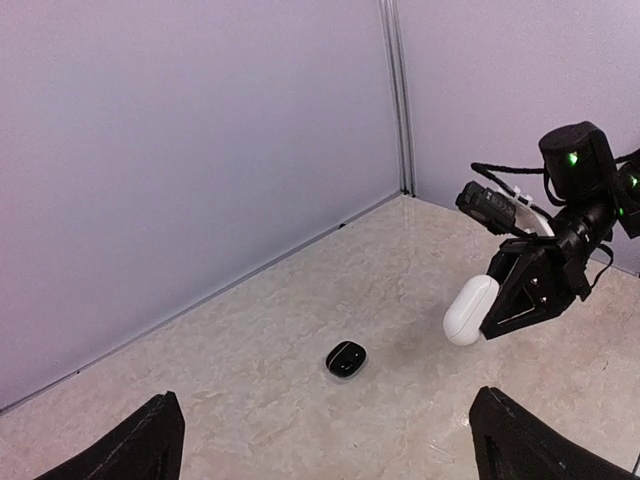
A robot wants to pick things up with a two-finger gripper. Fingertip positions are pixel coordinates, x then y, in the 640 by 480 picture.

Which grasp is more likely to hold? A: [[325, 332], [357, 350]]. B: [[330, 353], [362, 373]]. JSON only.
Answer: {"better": "B", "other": "finger_hits_object"}

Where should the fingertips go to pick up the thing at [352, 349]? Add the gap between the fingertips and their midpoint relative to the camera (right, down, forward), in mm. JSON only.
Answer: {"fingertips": [[323, 373], [372, 354]], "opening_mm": 72, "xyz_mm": [37, 168, 463]}

